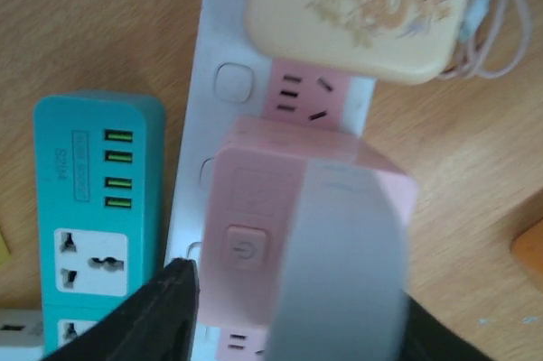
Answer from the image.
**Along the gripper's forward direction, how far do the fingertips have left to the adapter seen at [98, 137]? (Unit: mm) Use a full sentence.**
Along where the gripper points, the separation between its tips and the adapter seen at [98, 137] is 68 mm.

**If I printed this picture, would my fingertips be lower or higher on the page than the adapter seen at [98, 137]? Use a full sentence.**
The fingertips are lower in the picture.

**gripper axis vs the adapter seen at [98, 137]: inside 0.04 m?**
nope

